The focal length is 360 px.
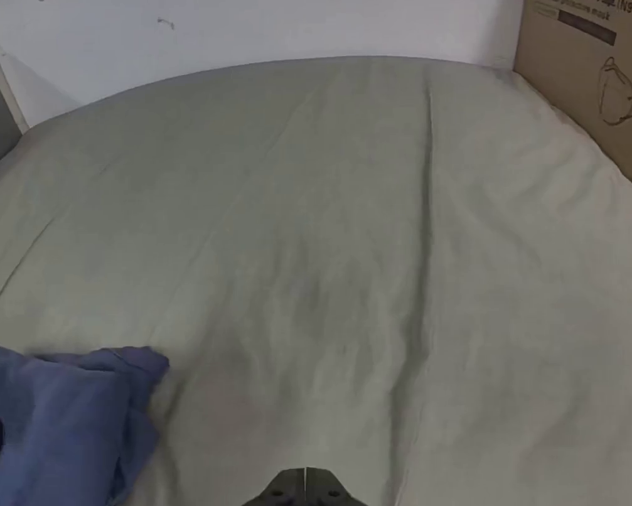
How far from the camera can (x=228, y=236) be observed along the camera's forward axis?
34.8cm

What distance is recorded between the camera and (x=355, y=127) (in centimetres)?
51.1

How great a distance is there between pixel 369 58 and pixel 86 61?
0.79 metres

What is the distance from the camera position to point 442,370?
232 millimetres

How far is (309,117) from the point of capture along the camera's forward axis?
0.55 meters

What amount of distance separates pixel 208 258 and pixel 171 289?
4.6 centimetres

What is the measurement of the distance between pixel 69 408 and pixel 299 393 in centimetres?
15.5

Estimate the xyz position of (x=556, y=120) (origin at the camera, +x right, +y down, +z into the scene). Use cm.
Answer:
(46.4, -28.3, 57.8)

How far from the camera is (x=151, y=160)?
498 millimetres

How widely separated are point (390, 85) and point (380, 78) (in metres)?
0.05

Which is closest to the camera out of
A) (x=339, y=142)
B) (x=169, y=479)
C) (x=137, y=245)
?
(x=169, y=479)

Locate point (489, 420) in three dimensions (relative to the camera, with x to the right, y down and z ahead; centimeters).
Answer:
(11.9, 10.8, 20.3)

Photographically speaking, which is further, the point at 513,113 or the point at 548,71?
the point at 548,71

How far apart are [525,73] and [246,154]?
799 millimetres

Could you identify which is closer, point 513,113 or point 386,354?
point 386,354

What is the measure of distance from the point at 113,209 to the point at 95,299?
6.10 inches

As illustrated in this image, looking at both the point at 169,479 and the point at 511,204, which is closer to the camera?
the point at 169,479

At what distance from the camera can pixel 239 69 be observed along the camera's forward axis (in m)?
0.83

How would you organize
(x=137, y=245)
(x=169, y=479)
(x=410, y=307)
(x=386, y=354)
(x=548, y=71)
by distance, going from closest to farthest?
(x=169, y=479)
(x=386, y=354)
(x=410, y=307)
(x=137, y=245)
(x=548, y=71)

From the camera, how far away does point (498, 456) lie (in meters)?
0.18

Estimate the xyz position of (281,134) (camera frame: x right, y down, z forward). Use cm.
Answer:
(-4.9, -17.4, 50.7)

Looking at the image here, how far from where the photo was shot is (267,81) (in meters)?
0.73

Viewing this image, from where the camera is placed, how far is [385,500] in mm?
172
